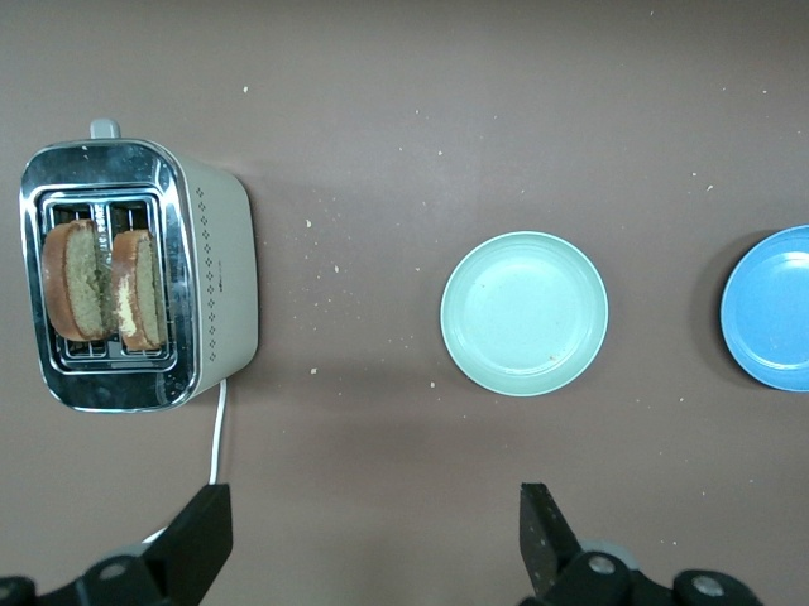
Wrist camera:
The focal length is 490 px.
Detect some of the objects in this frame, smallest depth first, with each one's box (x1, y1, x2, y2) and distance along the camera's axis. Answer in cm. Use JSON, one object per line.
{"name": "bread slice", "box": [113, 230, 166, 350], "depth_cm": 39.7}
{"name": "bread slice", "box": [40, 220, 114, 342], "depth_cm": 40.4}
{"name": "silver toaster", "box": [19, 120, 258, 413], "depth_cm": 45.0}
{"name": "blue plate", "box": [721, 226, 809, 391], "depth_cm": 58.0}
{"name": "mint green plate", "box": [441, 231, 608, 396], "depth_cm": 59.9}

